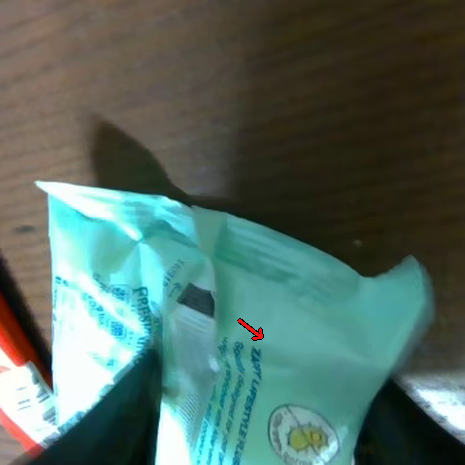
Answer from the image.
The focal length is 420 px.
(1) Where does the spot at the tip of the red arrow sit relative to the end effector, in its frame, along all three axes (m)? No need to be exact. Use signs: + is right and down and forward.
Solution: (0.00, -0.02, -0.01)
